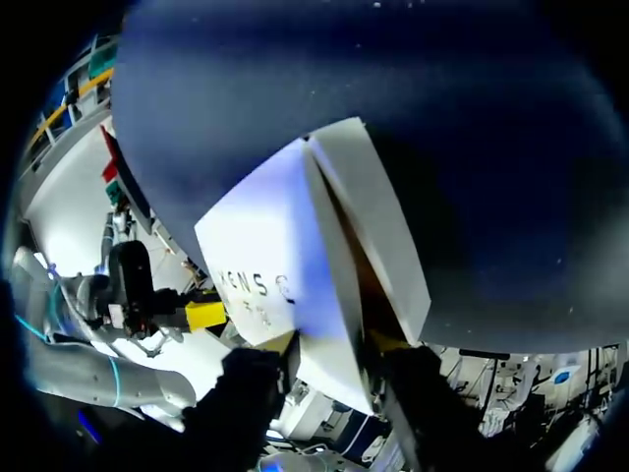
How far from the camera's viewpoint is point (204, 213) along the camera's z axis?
250mm

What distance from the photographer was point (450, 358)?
1.764m

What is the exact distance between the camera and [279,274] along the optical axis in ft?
0.343

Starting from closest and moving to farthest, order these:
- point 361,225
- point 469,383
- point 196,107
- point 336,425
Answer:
point 361,225 → point 196,107 → point 469,383 → point 336,425

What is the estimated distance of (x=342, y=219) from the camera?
8.1cm

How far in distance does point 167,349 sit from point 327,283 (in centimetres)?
347.2

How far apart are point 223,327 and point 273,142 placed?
2147 mm

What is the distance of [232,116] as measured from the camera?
0.110m

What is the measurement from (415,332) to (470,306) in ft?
0.202

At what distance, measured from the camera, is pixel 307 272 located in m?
0.089

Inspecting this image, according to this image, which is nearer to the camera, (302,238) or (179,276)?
(302,238)

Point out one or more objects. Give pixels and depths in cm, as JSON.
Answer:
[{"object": "box", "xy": [265, 256], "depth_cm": 10.7}]

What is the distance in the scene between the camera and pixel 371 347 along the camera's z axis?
94 mm

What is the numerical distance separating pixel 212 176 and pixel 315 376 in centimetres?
20.5

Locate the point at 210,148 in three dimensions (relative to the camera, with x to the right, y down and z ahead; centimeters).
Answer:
(-10.6, -9.2, 14.6)

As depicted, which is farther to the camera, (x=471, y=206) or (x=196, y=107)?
(x=196, y=107)

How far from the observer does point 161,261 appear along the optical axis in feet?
6.993

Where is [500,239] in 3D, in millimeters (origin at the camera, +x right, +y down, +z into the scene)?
(93, -7, 83)
